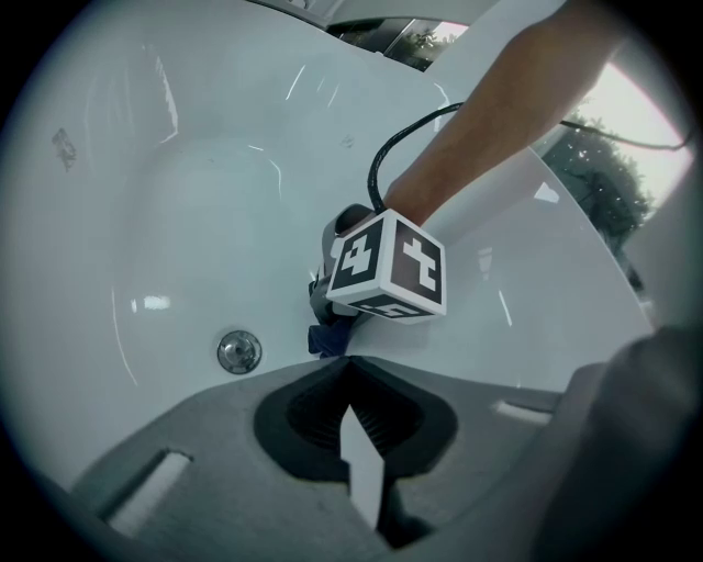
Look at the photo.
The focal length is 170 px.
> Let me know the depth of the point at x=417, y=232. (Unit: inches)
5 inches
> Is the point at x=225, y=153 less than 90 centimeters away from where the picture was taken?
yes
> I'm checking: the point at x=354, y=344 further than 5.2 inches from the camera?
yes
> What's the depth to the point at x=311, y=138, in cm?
34 centimeters
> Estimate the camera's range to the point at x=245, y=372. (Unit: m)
0.21 meters
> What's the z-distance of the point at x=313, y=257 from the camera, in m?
0.33 meters
